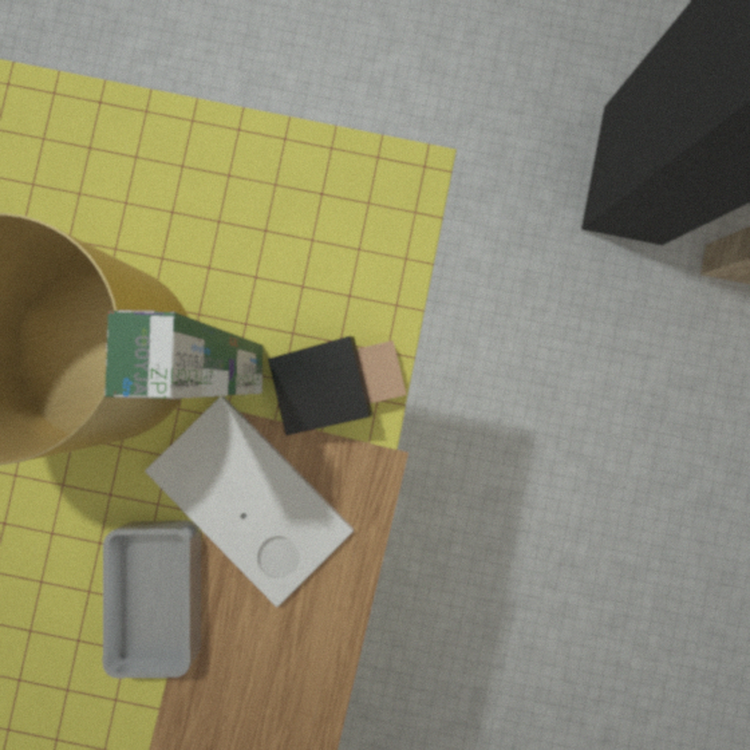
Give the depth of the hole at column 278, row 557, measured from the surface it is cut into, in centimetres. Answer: 0.6 centimeters
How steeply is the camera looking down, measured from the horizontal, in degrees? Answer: 88°
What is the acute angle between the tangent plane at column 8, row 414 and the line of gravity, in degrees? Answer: 0°
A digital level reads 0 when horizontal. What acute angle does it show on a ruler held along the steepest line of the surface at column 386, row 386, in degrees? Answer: 0°
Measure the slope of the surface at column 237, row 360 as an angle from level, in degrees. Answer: 90°
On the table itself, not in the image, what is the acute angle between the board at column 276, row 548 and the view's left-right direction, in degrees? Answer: 45°
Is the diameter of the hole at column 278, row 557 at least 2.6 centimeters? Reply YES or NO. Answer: YES
